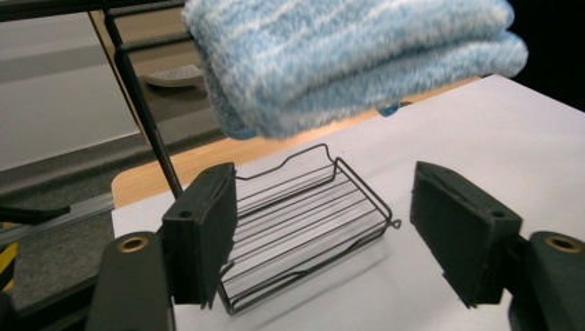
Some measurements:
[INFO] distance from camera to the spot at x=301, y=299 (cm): 30.3
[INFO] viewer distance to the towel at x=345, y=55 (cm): 11.1
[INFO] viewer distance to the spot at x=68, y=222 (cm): 110.7
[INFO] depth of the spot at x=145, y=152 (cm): 138.9
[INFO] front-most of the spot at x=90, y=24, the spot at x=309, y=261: spot at x=309, y=261
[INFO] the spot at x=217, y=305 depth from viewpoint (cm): 29.8
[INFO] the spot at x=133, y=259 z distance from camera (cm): 6.1
